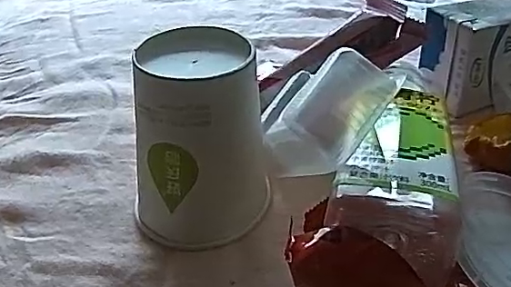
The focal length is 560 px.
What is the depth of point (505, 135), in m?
0.293
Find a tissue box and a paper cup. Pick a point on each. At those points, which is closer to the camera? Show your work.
Tissue box: pixel (475, 36), depth ≈ 29.9 cm
Paper cup: pixel (196, 98), depth ≈ 21.9 cm
Compare the depths: 21.9 < 29.9
Answer: paper cup
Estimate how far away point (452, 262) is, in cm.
20.5
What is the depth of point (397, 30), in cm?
29.2
